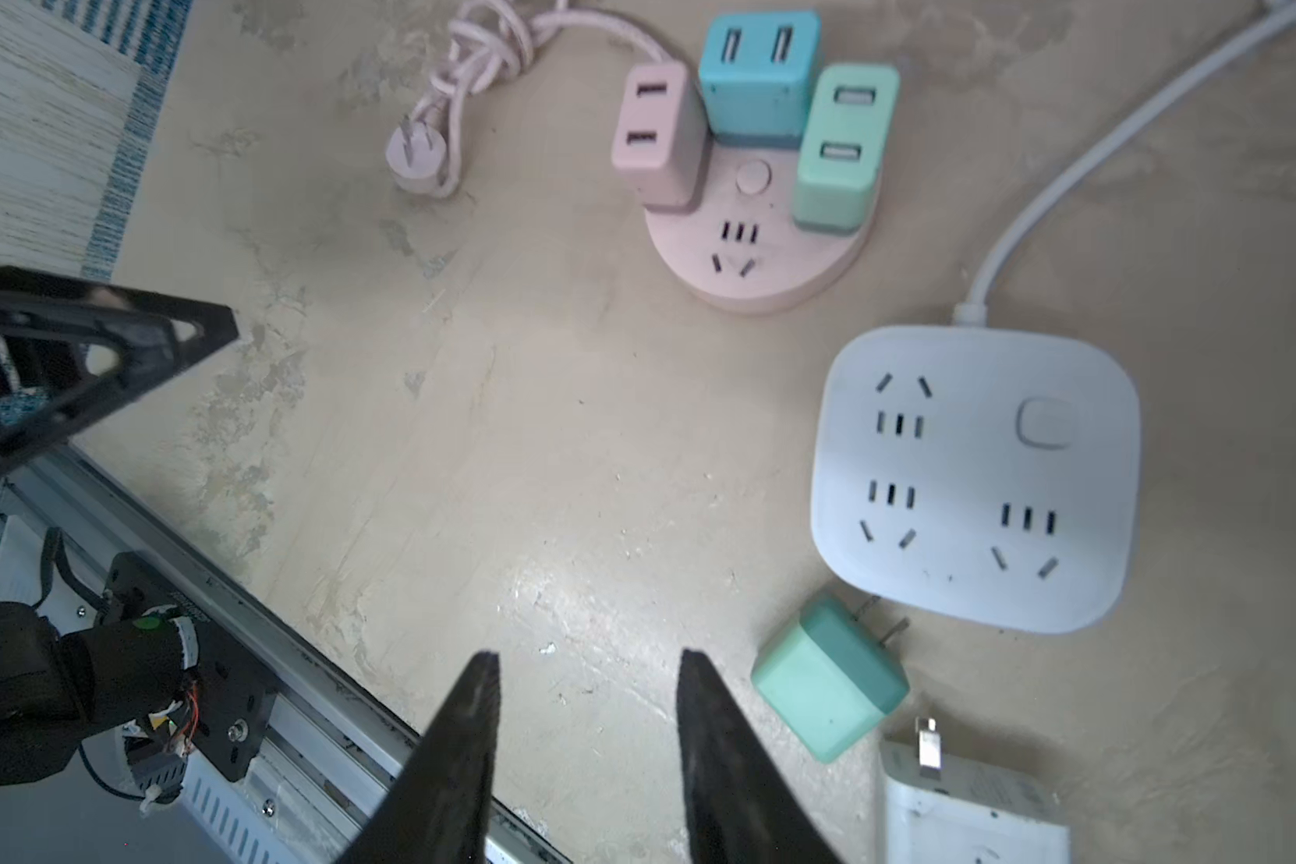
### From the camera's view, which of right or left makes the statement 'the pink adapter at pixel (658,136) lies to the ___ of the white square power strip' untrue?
right

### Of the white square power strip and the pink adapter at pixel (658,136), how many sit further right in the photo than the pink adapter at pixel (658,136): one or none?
one

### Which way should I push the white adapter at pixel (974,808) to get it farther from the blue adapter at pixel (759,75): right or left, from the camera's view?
right

